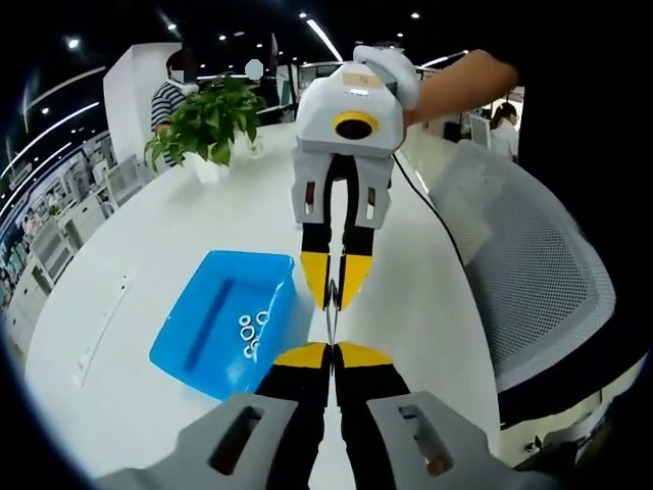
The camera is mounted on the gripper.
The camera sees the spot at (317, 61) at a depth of 425.0 cm.
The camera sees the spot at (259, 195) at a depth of 48.8 cm.
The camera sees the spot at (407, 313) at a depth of 23.1 cm.
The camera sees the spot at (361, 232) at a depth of 16.5 cm.
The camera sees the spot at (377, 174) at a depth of 16.6 cm.
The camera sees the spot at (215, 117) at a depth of 40.7 cm.
